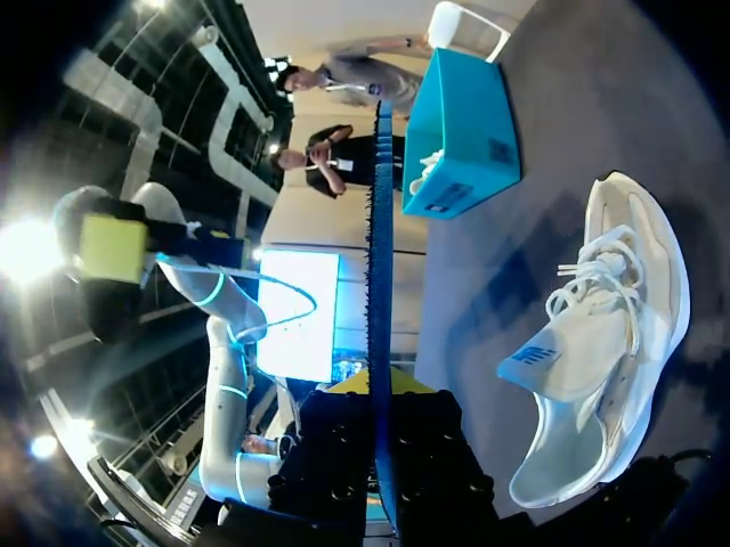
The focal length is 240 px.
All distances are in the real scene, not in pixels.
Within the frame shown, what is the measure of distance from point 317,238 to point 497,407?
1.83m

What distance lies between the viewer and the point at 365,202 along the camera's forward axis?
6.710 feet

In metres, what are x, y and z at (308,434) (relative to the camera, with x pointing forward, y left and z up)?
(0.061, 0.023, -0.048)

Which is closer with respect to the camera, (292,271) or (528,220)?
(528,220)

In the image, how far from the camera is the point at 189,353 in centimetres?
389.6

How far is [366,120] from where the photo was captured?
2.09 m

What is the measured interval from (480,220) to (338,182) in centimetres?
142.2

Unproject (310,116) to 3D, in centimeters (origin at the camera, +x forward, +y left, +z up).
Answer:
(204.3, 74.9, 174.0)

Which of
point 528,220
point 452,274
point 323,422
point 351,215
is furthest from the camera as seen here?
point 351,215

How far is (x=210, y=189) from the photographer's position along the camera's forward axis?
12.802 ft

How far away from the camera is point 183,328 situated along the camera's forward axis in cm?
371.2

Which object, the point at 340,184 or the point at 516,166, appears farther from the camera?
the point at 340,184

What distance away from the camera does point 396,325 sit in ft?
6.79

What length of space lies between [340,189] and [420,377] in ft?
4.63

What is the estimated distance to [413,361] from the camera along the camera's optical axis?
6.971 feet

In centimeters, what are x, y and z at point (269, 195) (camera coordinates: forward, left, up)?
(568.3, 300.0, 228.5)

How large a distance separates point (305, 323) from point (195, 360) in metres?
4.54

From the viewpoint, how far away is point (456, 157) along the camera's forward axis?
31.0 centimetres

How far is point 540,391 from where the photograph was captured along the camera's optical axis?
0.08 m

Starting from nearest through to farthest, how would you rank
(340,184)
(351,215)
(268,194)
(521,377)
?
(521,377), (340,184), (351,215), (268,194)

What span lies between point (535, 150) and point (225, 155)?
5.79 metres

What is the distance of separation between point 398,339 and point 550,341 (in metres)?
2.12
